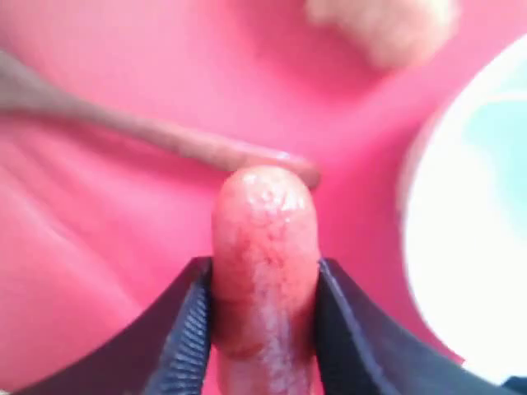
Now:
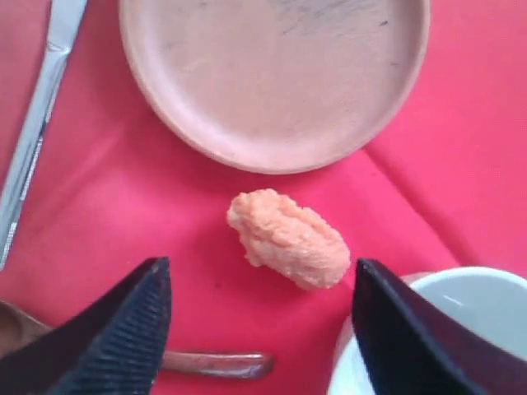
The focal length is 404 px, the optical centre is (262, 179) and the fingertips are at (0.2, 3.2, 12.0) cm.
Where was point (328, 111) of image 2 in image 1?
out of view
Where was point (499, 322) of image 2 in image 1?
out of view
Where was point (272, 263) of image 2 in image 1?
[349, 7]
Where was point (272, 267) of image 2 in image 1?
[344, 20]
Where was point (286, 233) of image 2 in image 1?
out of view
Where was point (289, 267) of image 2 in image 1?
[374, 11]
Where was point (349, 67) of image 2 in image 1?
out of view
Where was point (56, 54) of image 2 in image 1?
out of view
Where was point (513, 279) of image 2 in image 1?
out of view
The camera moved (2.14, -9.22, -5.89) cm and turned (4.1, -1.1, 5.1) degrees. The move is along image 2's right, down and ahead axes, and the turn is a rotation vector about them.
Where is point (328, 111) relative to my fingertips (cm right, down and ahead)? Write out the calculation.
In image 1: out of view, so can't triangulate
Estimated depth: about 20.6 cm
Right of the camera = (x - centre x) * depth / focal length = (328 - 262) * 20.6 / 404 = 3.4 cm
Down from the camera = (y - centre y) * depth / focal length = (111 - 179) * 20.6 / 404 = -3.5 cm
Offset = (right, down, depth) - fingertips = (3.4, -3.5, 20.6) - (0.2, 3.2, 12.0) = (3.2, -6.7, 8.6) cm
Is that point where the fingertips would close? no
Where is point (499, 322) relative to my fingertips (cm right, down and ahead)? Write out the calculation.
In image 1: out of view, so can't triangulate
Estimated depth: about 21.1 cm
Right of the camera: about 12.2 cm
Down from the camera: about 7.4 cm
Offset = (right, down, depth) - fingertips = (12.2, 7.4, 21.1) - (0.2, 3.2, 12.0) = (12.0, 4.2, 9.1) cm
Is that point where the fingertips would close? no
